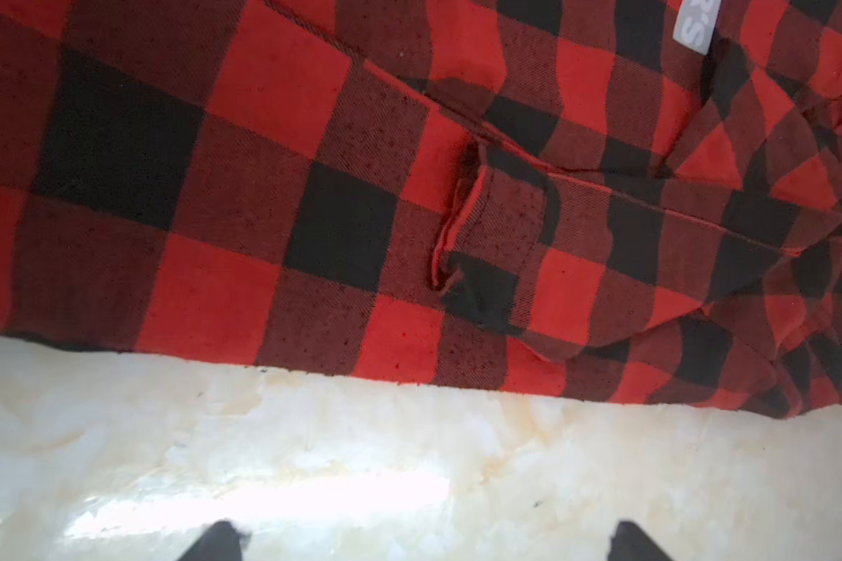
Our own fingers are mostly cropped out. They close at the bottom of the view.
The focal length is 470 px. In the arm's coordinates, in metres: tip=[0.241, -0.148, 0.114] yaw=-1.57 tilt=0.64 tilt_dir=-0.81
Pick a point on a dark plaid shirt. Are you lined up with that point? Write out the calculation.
Dark plaid shirt: pixel (313, 114)
Spot straight below the gripper: (286, 408)
Error right in the image ≈ 0.006 m
Error up in the image ≈ 0.104 m
Image right, in the arm's axes = (cos(yaw), sin(yaw)) = (cos(-1.57), sin(-1.57)) = (0.001, -1.000)
Image up, in the arm's axes = (-sin(yaw), cos(yaw)) = (1.000, 0.001)
Move = error right × image right + error up × image up = 0.006 × (0.001, -1.000) + 0.104 × (1.000, 0.001) = (0.104, -0.006) m
New position = tip + move = (0.241, -0.148) + (0.104, -0.006) = (0.345, -0.154) m
Length of the move = √(0.104² + (-0.006)²) = 0.104 m
Lined up (within 0.02 m)? 0.104 ≥ 0.02, so no
